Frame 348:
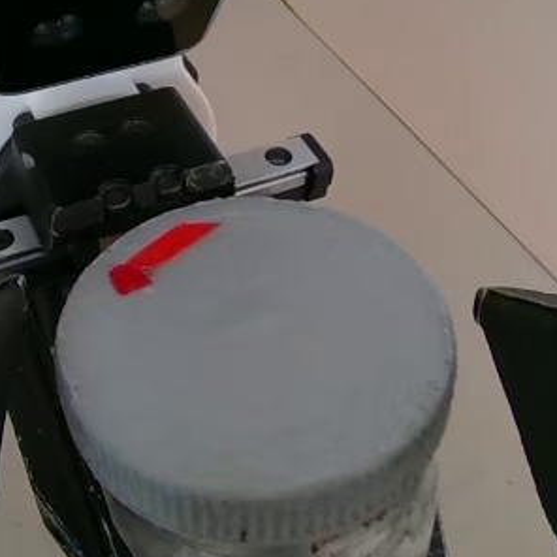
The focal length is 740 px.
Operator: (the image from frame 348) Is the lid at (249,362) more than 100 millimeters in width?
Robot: no
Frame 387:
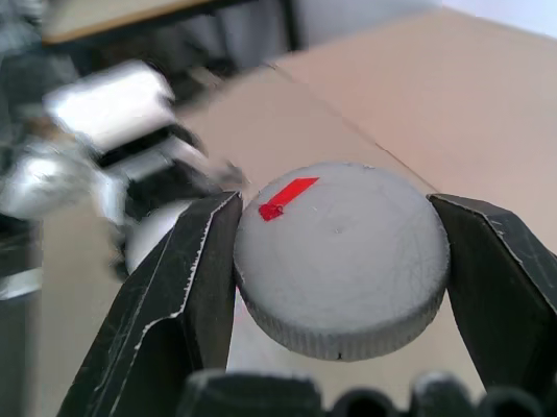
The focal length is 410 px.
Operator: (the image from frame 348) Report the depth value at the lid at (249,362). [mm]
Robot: 85 millimeters
